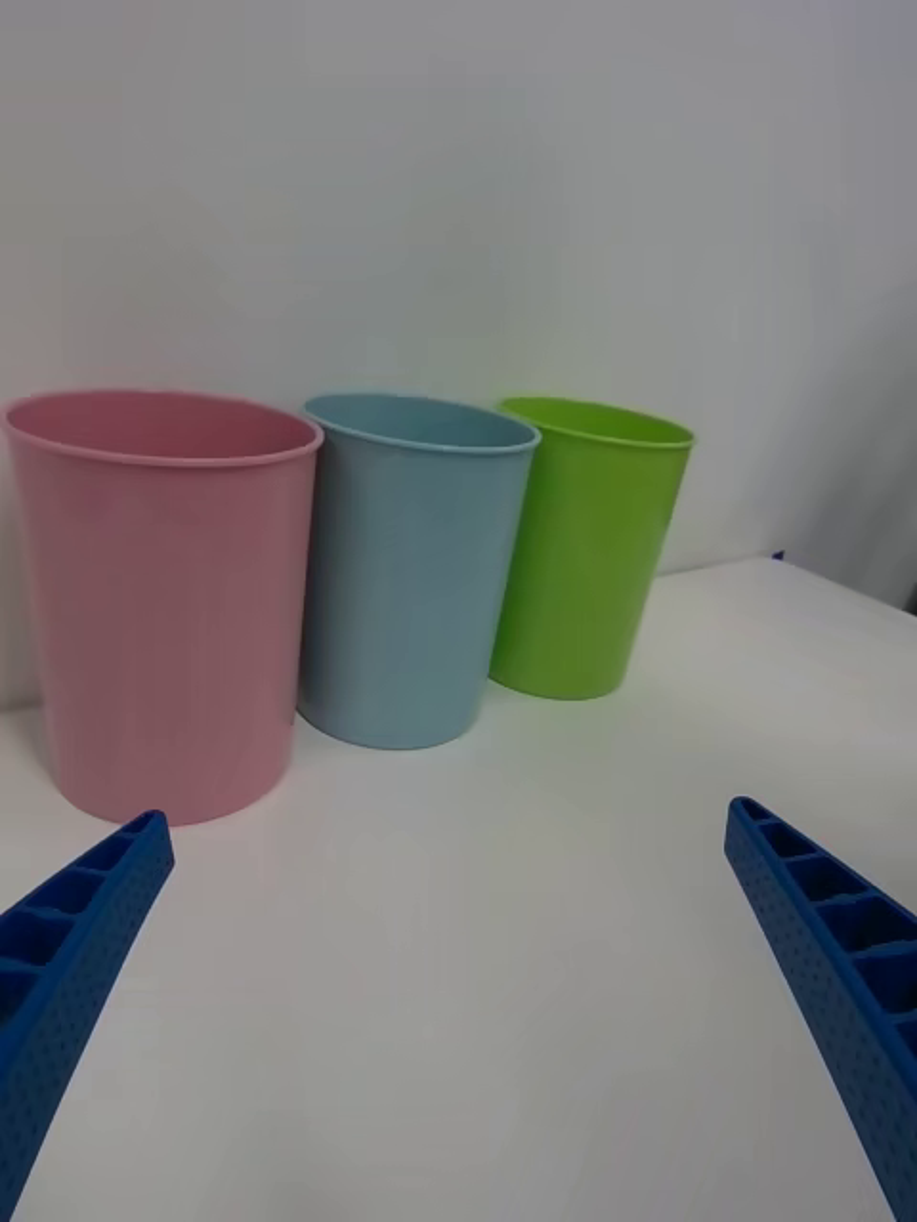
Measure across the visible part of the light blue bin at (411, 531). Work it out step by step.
Real size ≈ 27.1 cm
Opposite edges: (414, 746), (423, 399)
Size in the image = √((423 − 414)² + (746 − 399)²) = 347 px
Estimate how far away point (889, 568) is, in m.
1.39
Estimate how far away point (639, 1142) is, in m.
0.31
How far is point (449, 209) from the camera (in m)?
0.57
